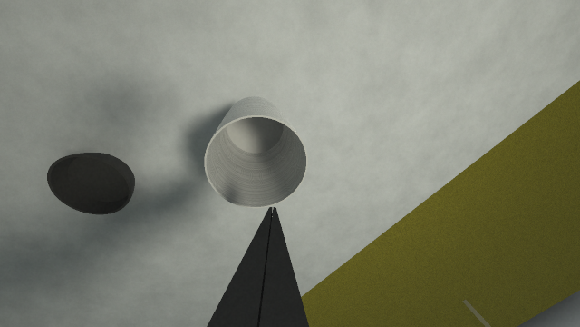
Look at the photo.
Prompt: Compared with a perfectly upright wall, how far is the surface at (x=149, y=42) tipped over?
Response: about 90 deg

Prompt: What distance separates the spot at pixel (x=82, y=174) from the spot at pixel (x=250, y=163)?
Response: about 25 centimetres

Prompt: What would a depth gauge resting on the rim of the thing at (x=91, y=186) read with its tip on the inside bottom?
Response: about 2 centimetres

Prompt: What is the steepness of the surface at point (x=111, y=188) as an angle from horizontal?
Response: about 0 deg

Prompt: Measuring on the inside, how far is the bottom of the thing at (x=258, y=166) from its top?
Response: about 14 centimetres

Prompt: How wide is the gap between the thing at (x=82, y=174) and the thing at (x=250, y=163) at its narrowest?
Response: about 15 centimetres

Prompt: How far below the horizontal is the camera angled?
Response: about 63 deg

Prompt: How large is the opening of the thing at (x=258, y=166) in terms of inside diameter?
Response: about 9 centimetres

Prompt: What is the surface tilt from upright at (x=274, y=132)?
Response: about 90 deg

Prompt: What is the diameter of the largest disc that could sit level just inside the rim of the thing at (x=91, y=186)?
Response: about 9 centimetres

